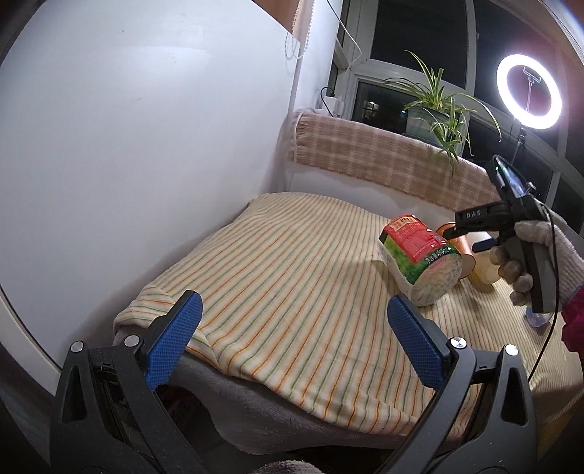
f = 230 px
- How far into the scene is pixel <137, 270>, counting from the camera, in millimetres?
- 246 millimetres
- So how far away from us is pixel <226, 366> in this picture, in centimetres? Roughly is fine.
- 13 centimetres
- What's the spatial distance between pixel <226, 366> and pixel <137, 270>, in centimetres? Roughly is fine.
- 20 centimetres
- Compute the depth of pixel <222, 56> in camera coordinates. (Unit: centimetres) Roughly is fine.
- 25 centimetres
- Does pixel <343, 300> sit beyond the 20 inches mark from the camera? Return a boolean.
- false
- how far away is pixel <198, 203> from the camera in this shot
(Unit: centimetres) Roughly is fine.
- 33 centimetres
